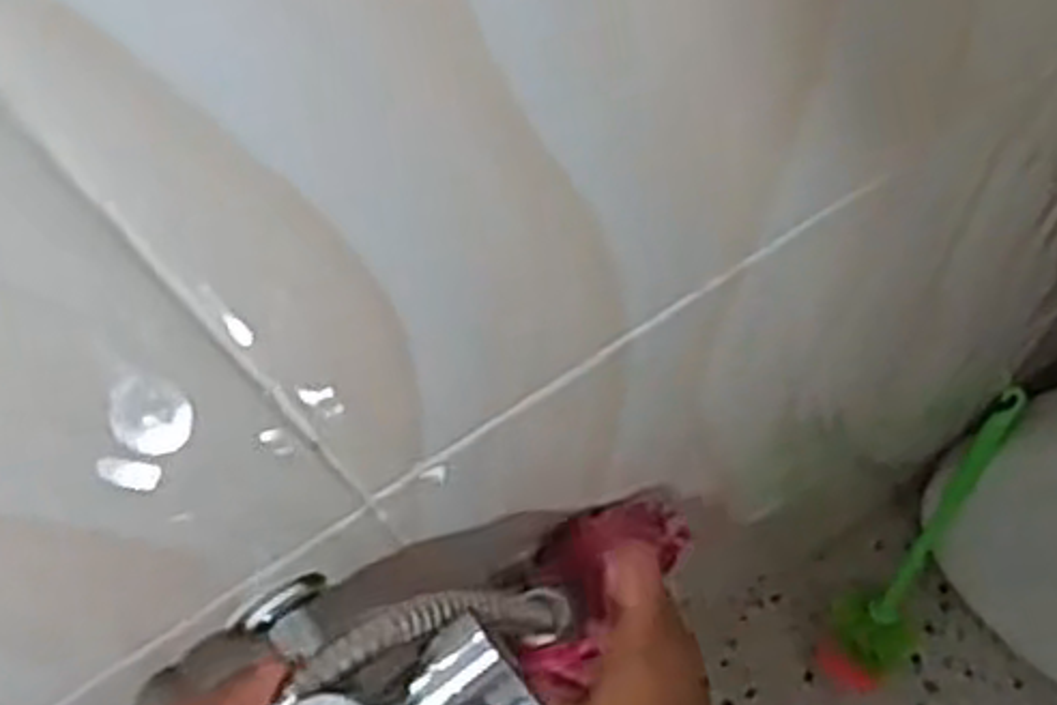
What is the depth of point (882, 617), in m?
1.204
